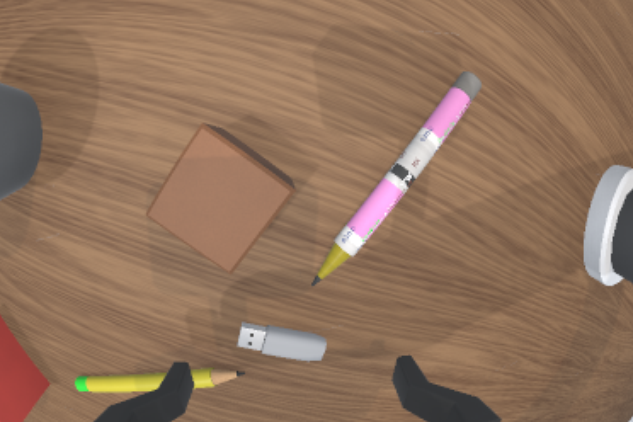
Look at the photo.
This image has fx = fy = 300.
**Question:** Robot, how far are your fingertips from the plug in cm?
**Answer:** about 1.9 centimeters

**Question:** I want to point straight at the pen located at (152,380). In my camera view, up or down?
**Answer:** down

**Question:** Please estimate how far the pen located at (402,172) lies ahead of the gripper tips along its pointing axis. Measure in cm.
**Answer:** about 1.9 centimeters

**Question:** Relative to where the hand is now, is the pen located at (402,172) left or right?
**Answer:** right

